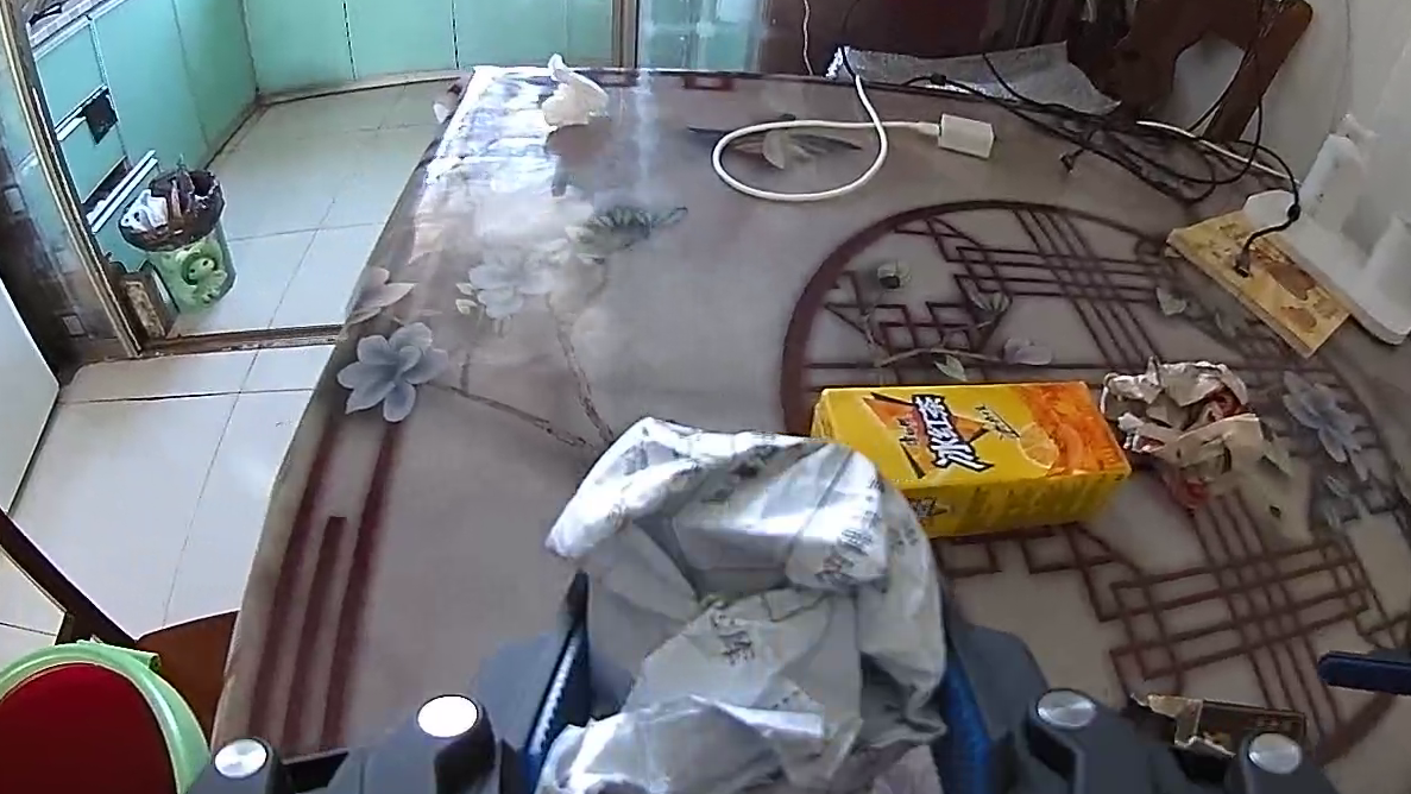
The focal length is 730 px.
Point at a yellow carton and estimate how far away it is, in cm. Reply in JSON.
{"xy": [980, 454], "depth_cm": 28.9}
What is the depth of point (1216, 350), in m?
0.426
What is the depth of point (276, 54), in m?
2.048
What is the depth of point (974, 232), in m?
0.481
